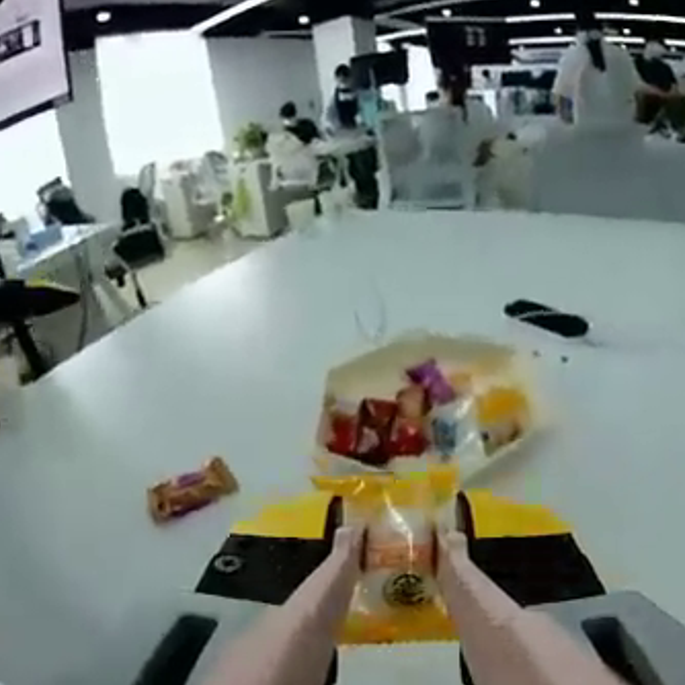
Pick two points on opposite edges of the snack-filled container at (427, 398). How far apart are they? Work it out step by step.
Real size: about 20.6 cm
Edges: (324, 401), (546, 414)
Size in the image = sqrt((546 - 324)^2 + (414 - 401)^2) = 222 px
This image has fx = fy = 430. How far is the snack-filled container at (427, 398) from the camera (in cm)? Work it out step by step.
Depth = focal length * real size / size in the image = 430 * 20.6 / 222 = 39.9 cm
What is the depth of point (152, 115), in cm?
432.9
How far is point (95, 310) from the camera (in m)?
2.17
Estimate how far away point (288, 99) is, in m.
5.94
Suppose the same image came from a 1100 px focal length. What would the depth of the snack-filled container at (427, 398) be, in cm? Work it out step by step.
Depth = focal length * real size / size in the image = 1100 * 20.6 / 222 = 102.1 cm
